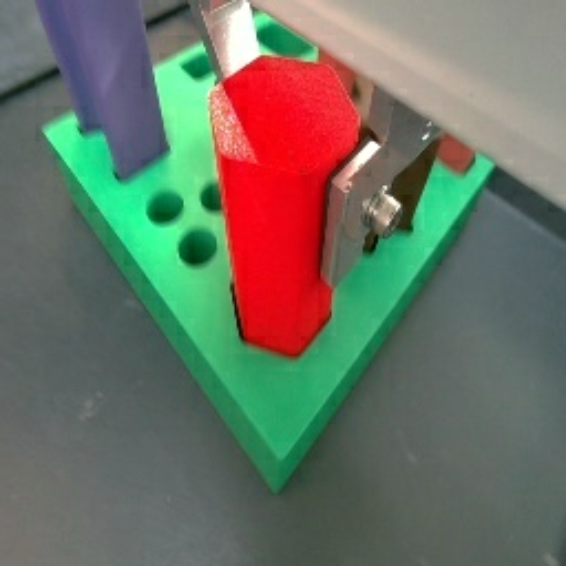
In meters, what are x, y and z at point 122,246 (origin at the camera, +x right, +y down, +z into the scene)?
(-0.088, -0.016, 0.196)

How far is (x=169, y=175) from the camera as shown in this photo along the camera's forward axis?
0.22 metres

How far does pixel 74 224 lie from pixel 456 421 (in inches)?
11.26

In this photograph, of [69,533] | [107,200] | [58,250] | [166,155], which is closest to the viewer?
[69,533]

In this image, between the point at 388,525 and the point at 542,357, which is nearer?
the point at 388,525

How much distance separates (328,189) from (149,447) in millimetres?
149

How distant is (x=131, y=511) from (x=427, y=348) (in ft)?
0.63

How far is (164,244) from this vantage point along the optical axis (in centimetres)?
19.3

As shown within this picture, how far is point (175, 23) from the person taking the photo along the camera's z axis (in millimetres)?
410

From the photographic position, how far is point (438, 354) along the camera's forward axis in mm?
226

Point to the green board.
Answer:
[288,432]

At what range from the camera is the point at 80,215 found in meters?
0.27

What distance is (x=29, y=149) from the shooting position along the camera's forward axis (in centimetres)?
29.8

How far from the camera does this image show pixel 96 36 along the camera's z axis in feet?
0.55

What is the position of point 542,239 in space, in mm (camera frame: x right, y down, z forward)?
(217, -26, 278)

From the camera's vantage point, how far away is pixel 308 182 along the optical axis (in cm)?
10.8

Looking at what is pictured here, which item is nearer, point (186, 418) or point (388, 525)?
point (388, 525)

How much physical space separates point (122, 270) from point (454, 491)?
0.23 metres
